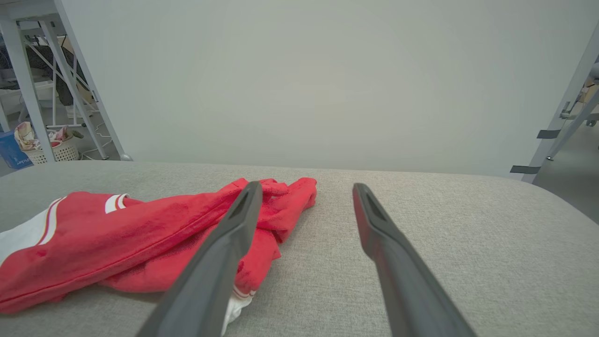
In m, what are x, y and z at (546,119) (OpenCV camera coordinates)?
(0.546, -0.104, 0.476)

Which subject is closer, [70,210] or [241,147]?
[70,210]

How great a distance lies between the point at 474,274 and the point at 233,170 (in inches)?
14.40

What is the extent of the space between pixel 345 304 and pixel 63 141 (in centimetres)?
168.0

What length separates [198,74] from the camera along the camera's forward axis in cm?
57.8

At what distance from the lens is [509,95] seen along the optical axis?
46.7 cm

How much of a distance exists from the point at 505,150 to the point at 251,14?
661 millimetres

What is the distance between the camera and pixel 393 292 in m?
0.063

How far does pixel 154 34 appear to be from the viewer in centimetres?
54.8

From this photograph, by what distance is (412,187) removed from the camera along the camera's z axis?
35.5 cm

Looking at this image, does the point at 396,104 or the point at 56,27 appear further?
the point at 56,27

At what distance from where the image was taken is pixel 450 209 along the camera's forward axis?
0.988 feet

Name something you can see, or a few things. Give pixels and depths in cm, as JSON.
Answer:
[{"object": "pale wall", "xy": [299, 84], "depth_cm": 54.1}]

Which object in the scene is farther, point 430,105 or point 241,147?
point 241,147

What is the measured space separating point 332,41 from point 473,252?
448mm

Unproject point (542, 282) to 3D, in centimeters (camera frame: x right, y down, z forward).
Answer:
(23.4, 11.0, 20.5)

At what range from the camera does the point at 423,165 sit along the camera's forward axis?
583 mm

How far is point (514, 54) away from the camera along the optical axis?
1.410 feet
